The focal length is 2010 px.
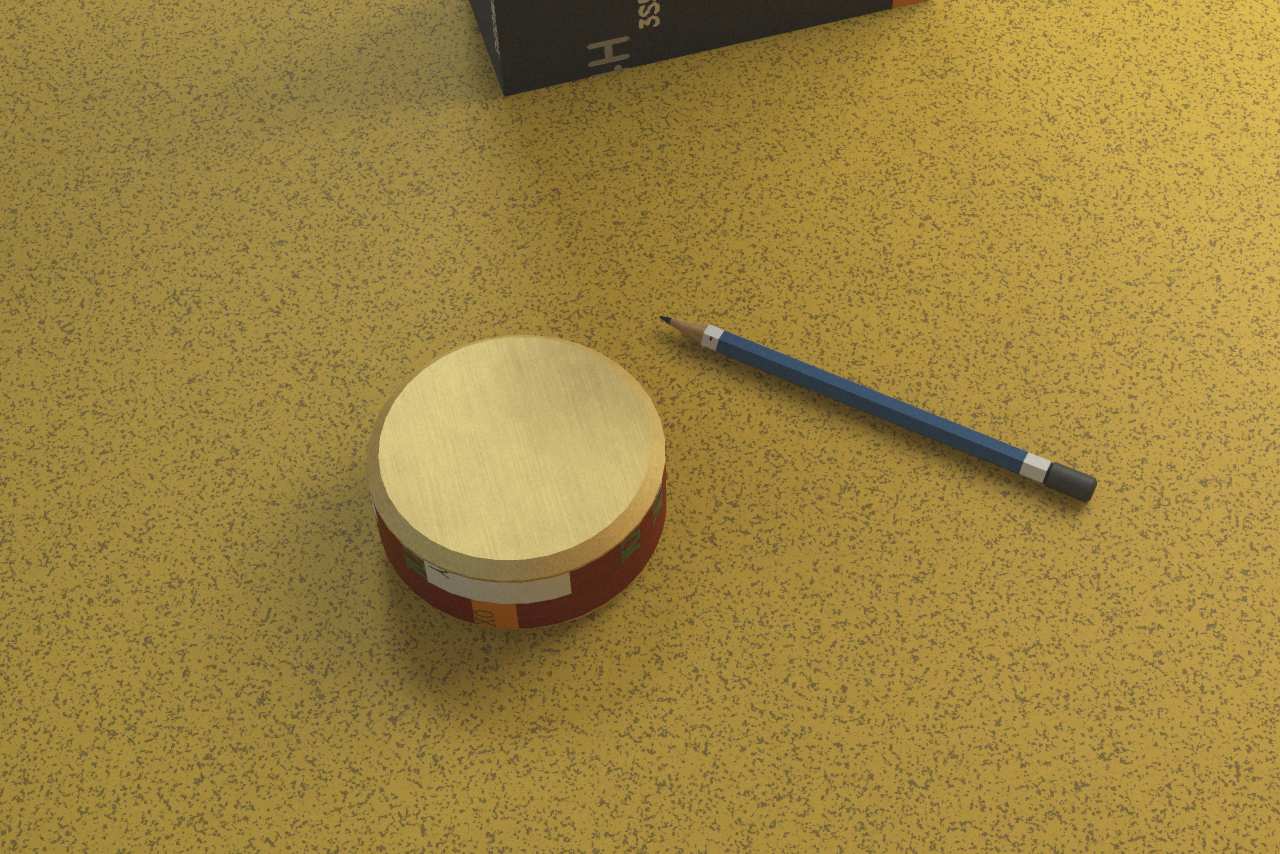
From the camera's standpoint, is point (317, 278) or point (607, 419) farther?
point (317, 278)

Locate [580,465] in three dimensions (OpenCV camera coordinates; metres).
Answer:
(-0.017, 0.011, 0.563)

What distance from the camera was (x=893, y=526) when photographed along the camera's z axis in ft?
1.938

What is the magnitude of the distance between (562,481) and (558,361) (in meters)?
0.042

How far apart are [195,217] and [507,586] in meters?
0.198

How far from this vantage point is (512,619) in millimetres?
563

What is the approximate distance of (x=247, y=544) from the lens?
1.942 ft

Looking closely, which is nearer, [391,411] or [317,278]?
[391,411]

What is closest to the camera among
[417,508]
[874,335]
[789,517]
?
[417,508]

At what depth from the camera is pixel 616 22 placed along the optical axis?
2.243 ft

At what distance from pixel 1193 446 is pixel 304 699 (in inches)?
10.74

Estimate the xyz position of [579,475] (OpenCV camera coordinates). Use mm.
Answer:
(-17, 14, 561)

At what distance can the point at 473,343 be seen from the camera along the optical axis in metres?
0.592

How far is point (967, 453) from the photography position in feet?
1.982

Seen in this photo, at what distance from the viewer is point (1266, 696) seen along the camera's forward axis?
0.556 metres

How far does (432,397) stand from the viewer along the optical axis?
1.897ft

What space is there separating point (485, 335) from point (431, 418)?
68mm
